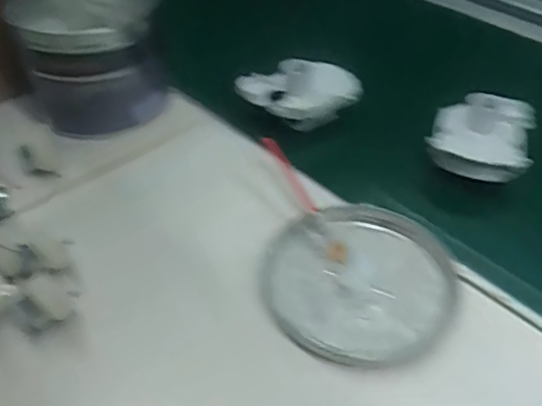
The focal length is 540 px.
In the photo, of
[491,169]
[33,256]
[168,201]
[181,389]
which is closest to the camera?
[33,256]

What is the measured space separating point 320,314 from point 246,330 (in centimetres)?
22.8

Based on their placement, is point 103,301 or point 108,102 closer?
point 108,102

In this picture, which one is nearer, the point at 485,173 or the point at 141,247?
the point at 485,173

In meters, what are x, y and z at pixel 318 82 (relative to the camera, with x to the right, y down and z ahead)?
(0.043, -0.110, 0.493)

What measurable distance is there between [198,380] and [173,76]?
1.029 feet

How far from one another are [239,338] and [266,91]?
26.0 centimetres

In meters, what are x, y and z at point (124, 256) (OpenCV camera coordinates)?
(-0.140, 0.051, 0.515)

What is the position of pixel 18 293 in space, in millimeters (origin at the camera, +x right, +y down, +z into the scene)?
(-154, 55, 328)

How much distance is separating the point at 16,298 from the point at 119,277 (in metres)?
0.196

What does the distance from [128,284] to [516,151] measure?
0.376 metres

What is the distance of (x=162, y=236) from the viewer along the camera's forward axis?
516 millimetres

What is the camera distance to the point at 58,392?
21.26 inches

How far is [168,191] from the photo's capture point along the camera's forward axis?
0.488m

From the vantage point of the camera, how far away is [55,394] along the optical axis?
539 mm

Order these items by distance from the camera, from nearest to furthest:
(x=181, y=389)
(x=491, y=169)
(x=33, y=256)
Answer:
(x=33, y=256) < (x=491, y=169) < (x=181, y=389)

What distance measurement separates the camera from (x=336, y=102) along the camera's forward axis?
0.498 m

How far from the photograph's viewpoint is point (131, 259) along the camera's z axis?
520 mm

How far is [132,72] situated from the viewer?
0.462 metres

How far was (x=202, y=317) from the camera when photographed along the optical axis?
56.2 cm

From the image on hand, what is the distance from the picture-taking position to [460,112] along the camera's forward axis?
1.578 ft

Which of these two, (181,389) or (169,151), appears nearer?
(169,151)

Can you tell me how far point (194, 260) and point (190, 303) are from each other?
0.050m
